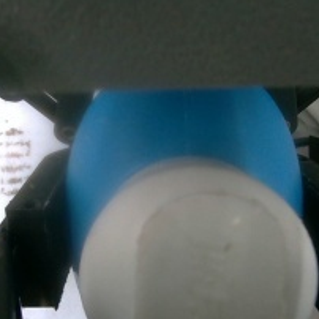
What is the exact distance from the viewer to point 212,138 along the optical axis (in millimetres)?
74

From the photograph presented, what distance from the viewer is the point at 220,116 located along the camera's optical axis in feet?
0.249

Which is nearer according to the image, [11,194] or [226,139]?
[226,139]

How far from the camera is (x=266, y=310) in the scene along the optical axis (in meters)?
0.062

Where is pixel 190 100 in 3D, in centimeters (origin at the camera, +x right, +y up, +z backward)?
(0.7, 1.3, -7.6)

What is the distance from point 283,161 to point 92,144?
0.046m

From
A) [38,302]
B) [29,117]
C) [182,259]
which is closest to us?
[182,259]

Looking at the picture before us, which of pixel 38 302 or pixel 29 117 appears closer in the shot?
pixel 38 302

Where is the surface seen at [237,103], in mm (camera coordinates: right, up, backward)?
(18, 13, -79)

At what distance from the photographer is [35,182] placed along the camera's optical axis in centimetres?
8.4

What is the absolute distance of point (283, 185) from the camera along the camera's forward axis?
0.262ft

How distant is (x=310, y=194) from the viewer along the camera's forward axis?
88 millimetres

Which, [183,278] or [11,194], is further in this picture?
[11,194]

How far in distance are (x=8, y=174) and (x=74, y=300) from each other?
0.453 ft

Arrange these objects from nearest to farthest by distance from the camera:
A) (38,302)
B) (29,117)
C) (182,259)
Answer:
(182,259), (38,302), (29,117)

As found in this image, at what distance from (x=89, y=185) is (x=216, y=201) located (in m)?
0.030

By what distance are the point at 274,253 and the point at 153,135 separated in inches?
1.30

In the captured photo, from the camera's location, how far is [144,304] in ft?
0.197

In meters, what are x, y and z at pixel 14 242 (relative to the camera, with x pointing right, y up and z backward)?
(-0.032, -0.018, -0.074)

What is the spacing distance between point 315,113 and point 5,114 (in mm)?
368

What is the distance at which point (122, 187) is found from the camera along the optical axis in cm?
6.8

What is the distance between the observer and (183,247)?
5.8cm

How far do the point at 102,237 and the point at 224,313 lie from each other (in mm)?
26
